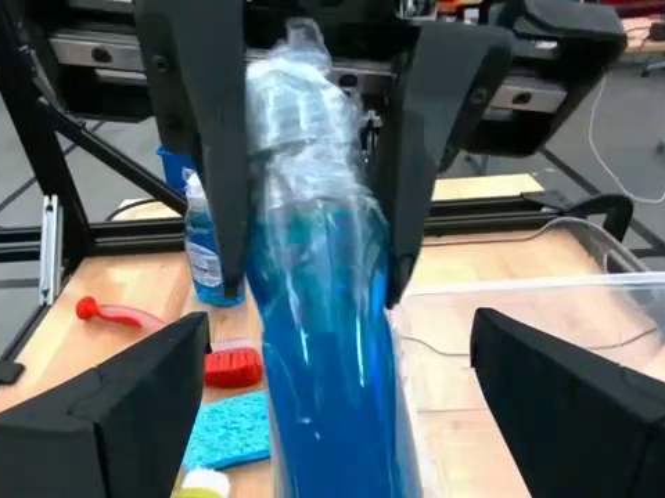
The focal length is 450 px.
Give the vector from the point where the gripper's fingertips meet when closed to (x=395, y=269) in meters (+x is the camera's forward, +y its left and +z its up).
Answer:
(0.001, -0.014, 0.014)

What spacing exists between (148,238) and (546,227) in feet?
1.907

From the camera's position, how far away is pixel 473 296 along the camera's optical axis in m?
0.339

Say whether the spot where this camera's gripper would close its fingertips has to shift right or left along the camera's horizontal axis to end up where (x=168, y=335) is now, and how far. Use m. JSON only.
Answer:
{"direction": "left", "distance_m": 0.033}

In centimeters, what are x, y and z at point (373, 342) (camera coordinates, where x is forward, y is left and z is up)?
(9.6, -0.8, -2.0)

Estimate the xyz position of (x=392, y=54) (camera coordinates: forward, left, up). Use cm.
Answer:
(15.1, -2.0, 6.5)

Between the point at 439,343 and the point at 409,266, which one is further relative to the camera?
the point at 439,343

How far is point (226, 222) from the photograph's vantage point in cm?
10.5

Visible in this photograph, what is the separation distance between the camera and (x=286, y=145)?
0.111m

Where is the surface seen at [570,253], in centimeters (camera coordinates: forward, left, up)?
(62.4, -31.5, -0.7)

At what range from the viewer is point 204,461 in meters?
0.361

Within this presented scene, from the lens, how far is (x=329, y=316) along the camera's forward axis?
0.097m

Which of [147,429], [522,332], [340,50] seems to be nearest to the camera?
[147,429]

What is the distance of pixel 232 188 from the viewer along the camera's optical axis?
0.107 m

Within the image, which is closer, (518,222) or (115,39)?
(115,39)

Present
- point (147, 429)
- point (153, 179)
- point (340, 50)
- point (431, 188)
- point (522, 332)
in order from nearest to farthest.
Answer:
point (147, 429), point (522, 332), point (431, 188), point (340, 50), point (153, 179)

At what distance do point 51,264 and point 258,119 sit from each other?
0.589 meters

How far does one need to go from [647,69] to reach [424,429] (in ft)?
15.760

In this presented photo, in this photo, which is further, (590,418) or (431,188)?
(431,188)

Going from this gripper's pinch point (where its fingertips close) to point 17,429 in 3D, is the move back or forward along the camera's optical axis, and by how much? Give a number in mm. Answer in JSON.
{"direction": "back", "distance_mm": 68}

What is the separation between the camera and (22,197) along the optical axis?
8.076 ft

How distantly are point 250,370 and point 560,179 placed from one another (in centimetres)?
259.2

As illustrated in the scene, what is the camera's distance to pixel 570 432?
0.076m

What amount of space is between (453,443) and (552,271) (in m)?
0.295

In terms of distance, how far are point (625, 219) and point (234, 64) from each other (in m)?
0.692

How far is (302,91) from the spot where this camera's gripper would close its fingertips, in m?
0.061

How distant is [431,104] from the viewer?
0.418ft
